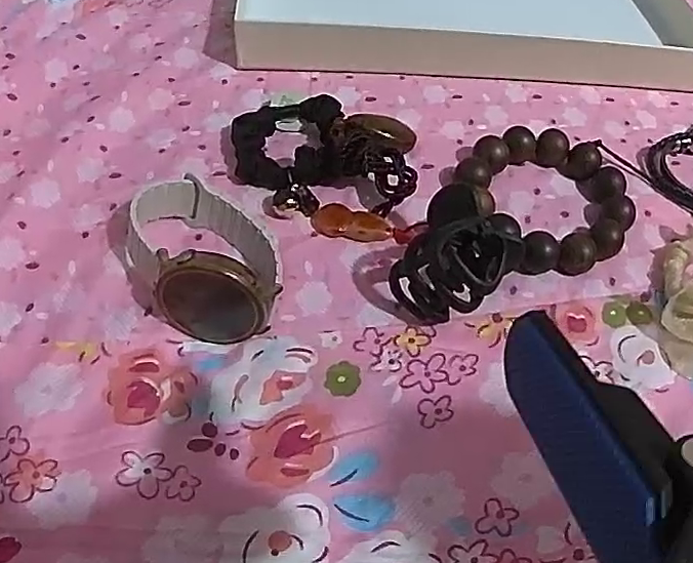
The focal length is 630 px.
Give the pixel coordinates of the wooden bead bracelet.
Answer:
(551,199)

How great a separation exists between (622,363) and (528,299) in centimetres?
5.2

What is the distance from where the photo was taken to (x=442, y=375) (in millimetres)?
249

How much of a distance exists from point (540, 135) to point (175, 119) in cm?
19.7

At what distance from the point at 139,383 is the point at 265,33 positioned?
0.208 m

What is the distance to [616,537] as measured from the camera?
78 millimetres

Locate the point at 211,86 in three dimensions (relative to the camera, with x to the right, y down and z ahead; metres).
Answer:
(-0.076, -0.110, 0.342)

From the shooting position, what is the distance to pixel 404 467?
22.4 cm

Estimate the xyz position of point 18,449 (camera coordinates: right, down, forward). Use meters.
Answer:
(-0.118, 0.069, 0.210)

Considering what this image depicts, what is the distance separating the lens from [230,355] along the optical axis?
0.812ft

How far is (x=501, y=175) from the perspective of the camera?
1.048ft

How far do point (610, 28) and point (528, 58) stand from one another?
12.0 cm

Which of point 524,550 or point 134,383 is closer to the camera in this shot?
point 524,550

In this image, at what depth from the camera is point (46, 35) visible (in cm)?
35.1

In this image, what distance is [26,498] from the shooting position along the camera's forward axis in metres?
0.200

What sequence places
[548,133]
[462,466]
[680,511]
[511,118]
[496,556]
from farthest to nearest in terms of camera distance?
[511,118]
[548,133]
[462,466]
[496,556]
[680,511]

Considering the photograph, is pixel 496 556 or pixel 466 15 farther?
pixel 466 15

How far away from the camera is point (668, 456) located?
7.8 cm
